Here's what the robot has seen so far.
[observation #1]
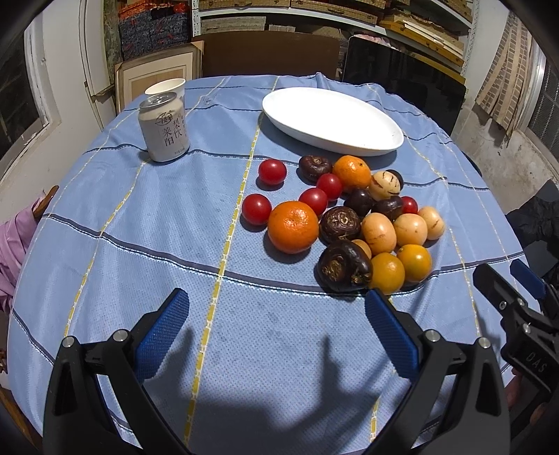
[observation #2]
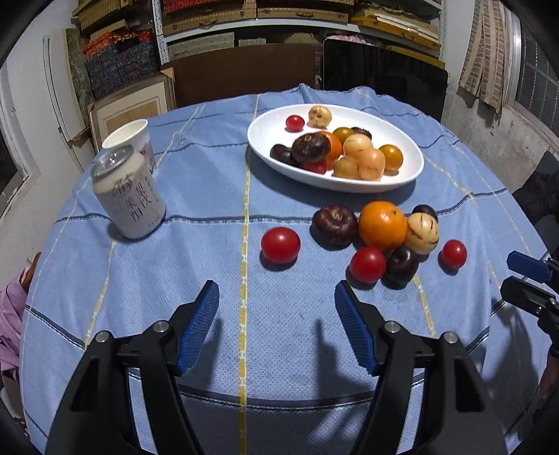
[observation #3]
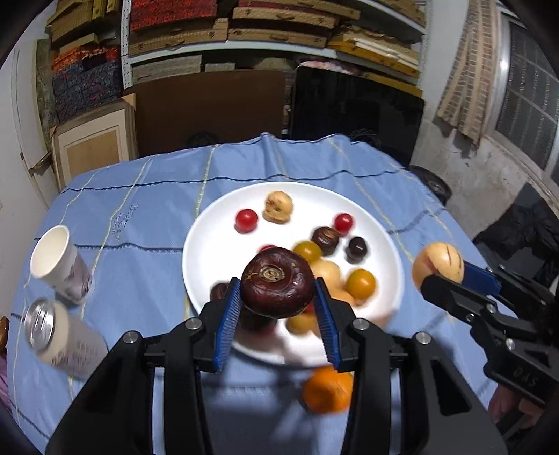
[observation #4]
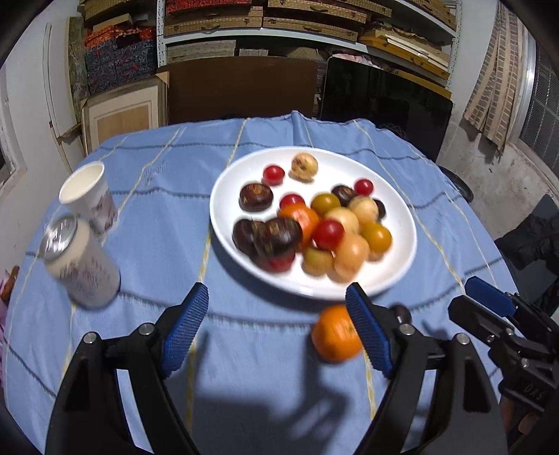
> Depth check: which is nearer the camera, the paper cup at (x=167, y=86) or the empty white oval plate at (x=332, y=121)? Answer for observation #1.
paper cup
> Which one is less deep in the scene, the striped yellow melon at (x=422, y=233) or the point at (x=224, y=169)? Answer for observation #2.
striped yellow melon at (x=422, y=233)
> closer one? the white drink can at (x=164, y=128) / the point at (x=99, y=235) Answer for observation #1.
point at (x=99, y=235)
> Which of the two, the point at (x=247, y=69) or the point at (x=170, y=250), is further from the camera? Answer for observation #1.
point at (x=247, y=69)
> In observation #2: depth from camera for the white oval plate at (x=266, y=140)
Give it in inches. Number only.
11.6
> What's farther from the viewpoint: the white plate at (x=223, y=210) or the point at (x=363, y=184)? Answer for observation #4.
point at (x=363, y=184)
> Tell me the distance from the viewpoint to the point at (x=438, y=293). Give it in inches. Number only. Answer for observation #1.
6.9
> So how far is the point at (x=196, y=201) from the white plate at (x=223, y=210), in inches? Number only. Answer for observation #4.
2.7
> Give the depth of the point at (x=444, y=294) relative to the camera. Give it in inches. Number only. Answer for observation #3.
3.6
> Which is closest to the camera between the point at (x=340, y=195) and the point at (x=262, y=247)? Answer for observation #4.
point at (x=262, y=247)
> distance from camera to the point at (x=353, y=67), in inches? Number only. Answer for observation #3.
39.9
